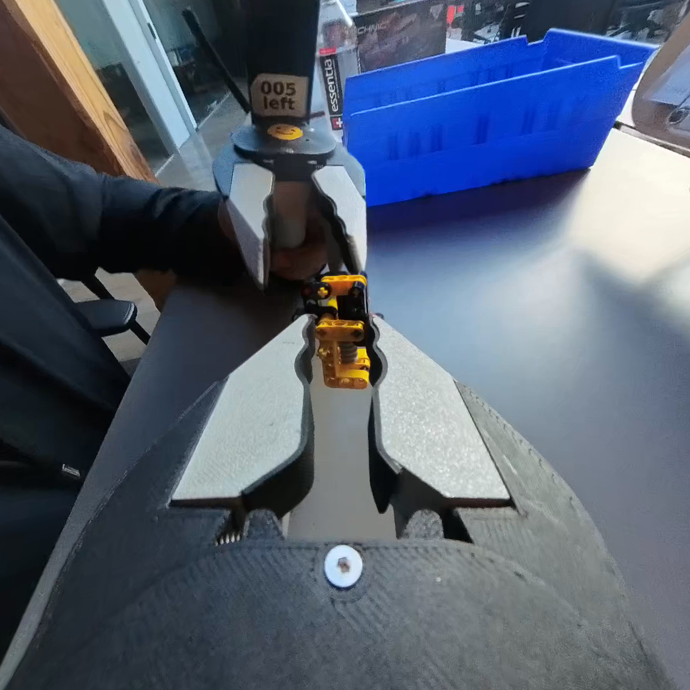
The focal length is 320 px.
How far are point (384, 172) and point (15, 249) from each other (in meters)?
0.357

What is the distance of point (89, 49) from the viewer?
3270 mm

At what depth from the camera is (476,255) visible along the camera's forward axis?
299 mm

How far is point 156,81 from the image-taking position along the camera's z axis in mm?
3758

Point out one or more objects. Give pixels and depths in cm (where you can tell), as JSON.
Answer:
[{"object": "water bottle", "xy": [332, 74]}, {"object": "grey table", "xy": [536, 339], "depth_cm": 22.4}, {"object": "blue bin", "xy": [487, 127], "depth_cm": 33.2}]

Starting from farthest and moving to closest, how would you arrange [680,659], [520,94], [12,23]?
[12,23] > [520,94] > [680,659]

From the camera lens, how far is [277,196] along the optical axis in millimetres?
237

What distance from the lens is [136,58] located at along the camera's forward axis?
134.57 inches

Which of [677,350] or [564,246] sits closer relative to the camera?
[677,350]

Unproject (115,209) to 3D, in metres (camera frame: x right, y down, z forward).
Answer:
(-0.241, -0.143, 0.330)

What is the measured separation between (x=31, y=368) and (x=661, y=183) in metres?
0.605

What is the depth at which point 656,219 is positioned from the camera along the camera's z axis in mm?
289

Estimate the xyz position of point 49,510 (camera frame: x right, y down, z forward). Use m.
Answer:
(-0.228, 0.127, 0.240)

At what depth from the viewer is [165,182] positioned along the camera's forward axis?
325.3cm

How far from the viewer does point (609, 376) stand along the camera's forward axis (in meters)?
0.196

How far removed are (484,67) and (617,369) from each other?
47.8cm

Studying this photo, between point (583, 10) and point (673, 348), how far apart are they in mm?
1623

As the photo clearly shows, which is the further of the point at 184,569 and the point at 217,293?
the point at 217,293
